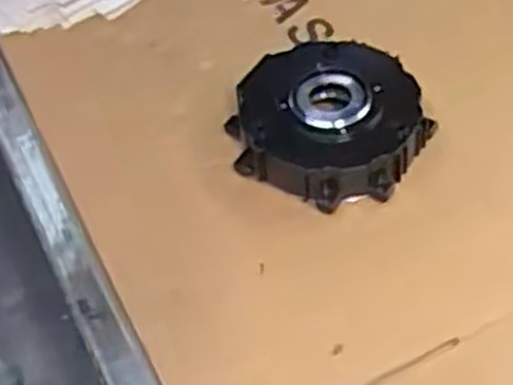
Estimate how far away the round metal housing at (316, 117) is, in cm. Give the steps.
Edges: (223, 126), (436, 126)
True size ≈ 20.3 cm
Apparent size = 436 - 223 = 213 px
Focal length ≈ 840 px
Depth = focal length * true size / apparent size = 840 * 20.3 / 213 = 80.1 cm
